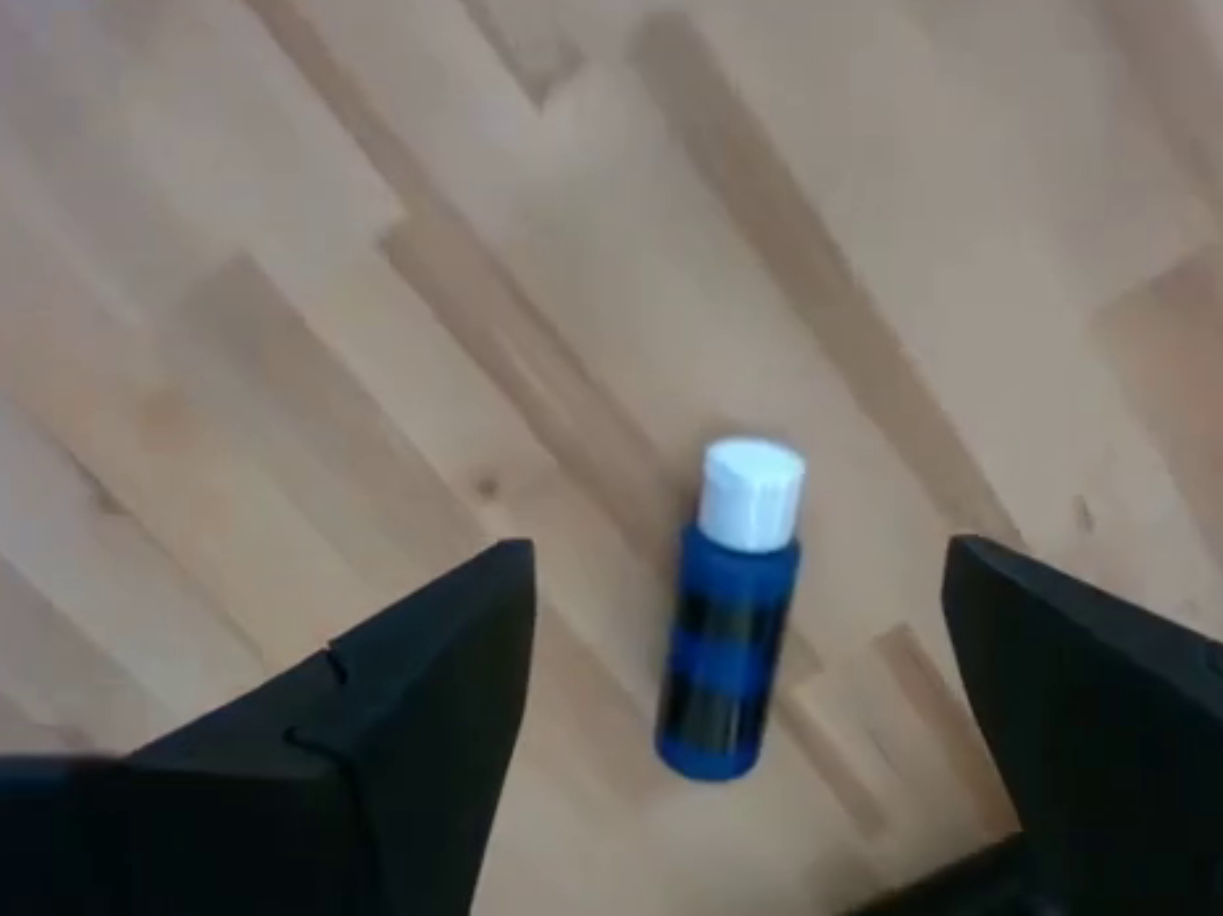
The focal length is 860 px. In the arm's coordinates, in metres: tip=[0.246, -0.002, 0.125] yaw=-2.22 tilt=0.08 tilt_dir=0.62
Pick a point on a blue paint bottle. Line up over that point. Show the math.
Blue paint bottle: pixel (727, 625)
Where the gripper would land: (753, 341)
Gap right in the picture ≈ -0.005 m
Gap up in the picture ≈ -0.071 m
Picture right, in the arm's axes = (cos(yaw), sin(yaw)) = (cos(-2.22), sin(-2.22)) = (-0.605, -0.797)
Picture up, in the arm's axes = (-sin(yaw), cos(yaw)) = (0.797, -0.605)
Move = gap right × picture right + gap up × picture up = -0.005 × (-0.605, -0.797) + (-0.071) × (0.797, -0.605) = (-0.054, 0.047) m
Goal = tip + move = (0.246, -0.002) + (-0.054, 0.047) = (0.192, 0.045) m
Distance to move = √((-0.054)² + 0.047²) = 0.072 m
Already lined up (within 0.02 m)? 0.072 ≥ 0.02, so no
